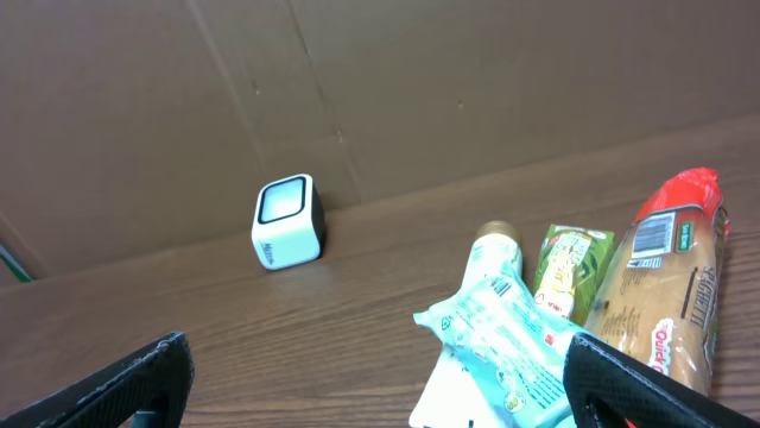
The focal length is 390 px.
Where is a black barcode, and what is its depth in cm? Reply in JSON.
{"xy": [653, 239], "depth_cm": 29.2}
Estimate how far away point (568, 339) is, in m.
0.220
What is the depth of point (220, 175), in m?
0.679
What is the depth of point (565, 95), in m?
0.539
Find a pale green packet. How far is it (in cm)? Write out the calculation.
Position in the image: (507, 338)
Opposite edges: (477, 384), (556, 315)
Apparent size = √((556 − 477)² + (384 − 315)²) = 105 px
Actual size ≈ 6.6 cm
Depth = focal length × actual size / apparent size = 390 × 6.6 / 105 = 24.5 cm
